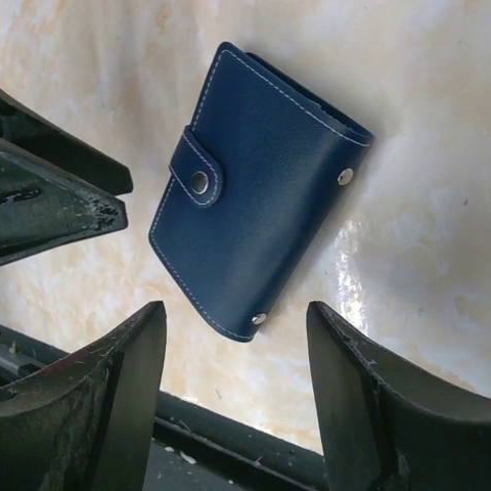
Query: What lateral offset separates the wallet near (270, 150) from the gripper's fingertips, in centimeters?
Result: Probably 1.2 cm to the right.
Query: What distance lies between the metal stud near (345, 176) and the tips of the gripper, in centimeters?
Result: Looks like 5.9 cm.
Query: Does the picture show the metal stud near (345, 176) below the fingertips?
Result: No.
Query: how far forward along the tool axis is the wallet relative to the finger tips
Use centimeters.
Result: It's 5.4 cm.
